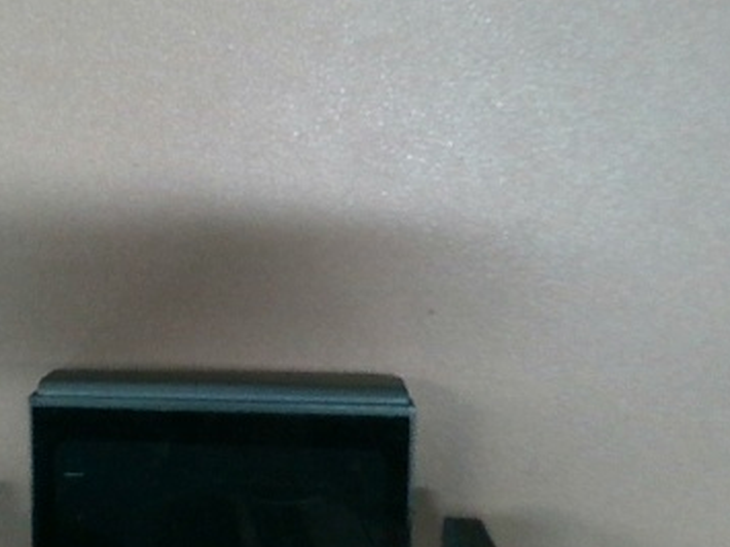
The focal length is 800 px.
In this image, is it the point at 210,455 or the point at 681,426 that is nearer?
the point at 210,455

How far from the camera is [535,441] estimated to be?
6.58 inches

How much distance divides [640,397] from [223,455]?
8.4cm

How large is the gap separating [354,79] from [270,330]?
53 mm

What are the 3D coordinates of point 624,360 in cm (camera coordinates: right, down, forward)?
(5.1, 1.7, 16.7)

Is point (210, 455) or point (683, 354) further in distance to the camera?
point (683, 354)

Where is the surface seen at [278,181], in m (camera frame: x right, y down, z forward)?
(-0.017, -0.018, 0.158)

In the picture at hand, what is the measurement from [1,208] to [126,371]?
0.138 ft

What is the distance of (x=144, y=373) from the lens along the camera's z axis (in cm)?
15.8

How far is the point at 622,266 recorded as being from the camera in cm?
16.5

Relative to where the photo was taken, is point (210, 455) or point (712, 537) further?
point (712, 537)

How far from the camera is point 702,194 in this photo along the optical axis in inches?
6.49

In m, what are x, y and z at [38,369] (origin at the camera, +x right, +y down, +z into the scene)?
(-0.067, 0.020, 0.158)

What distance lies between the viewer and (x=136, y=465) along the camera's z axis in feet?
0.48

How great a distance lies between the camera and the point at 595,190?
0.535ft

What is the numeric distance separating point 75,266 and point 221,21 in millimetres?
57

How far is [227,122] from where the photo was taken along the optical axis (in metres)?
0.16

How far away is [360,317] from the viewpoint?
16.2cm

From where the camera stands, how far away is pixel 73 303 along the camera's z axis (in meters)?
0.16

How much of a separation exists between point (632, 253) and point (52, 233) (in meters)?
0.12

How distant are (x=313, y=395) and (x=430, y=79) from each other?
0.07 meters
